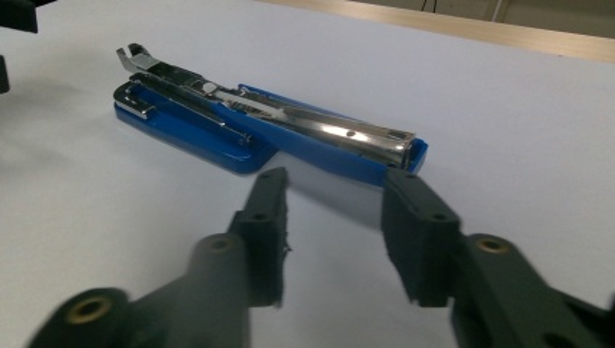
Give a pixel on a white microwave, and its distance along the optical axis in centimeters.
This image doesn't seem to have a white microwave in it.
Compute the depth of the stapler seen at column 269, row 123 in camera coordinates. Roughly is fine. Tell me briefly.
It's about 16 centimeters away.
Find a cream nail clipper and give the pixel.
I don't see any cream nail clipper in this image.
